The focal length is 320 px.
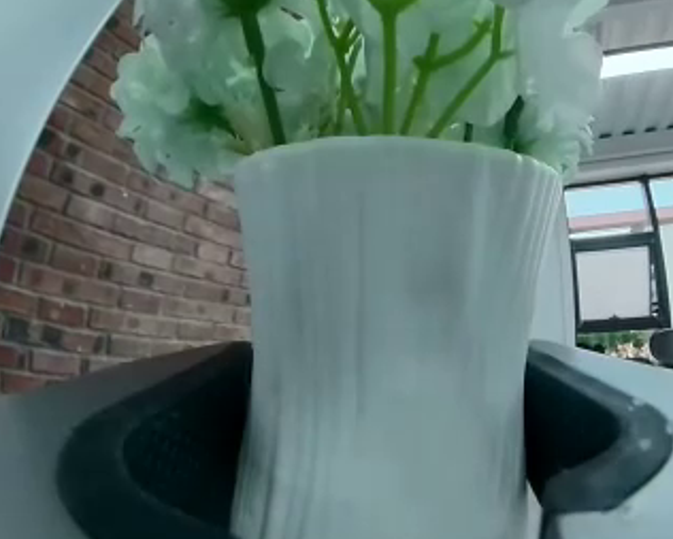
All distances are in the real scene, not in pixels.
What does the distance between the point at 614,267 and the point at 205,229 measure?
345.9 cm

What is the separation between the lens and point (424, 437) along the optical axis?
0.253 feet

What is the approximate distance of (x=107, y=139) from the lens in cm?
66.5

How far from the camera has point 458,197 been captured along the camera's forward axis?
0.217 ft

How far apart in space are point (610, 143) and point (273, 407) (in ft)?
12.047

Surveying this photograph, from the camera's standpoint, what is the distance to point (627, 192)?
8.129 feet

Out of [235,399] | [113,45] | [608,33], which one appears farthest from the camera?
[608,33]

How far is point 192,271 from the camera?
0.910m

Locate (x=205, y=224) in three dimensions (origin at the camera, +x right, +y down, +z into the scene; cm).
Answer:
(-39.1, -12.2, 93.3)

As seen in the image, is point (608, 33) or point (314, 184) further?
point (608, 33)

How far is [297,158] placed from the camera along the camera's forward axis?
0.228ft

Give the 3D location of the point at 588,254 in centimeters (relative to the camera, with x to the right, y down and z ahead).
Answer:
(246.6, -2.9, 266.0)

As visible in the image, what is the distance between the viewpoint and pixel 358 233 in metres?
0.070

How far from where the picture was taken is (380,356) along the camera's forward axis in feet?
0.247

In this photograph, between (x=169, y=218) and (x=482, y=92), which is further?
(x=169, y=218)

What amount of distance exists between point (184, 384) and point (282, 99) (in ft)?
0.265

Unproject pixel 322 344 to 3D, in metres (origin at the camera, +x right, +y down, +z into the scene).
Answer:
(-0.003, 0.018, 0.078)

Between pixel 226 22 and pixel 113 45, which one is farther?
pixel 113 45

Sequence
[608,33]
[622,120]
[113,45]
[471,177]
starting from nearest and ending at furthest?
[471,177] < [113,45] < [608,33] < [622,120]

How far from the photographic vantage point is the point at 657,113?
73.36 inches

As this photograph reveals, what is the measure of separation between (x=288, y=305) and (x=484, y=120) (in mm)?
73

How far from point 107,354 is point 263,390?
0.847m
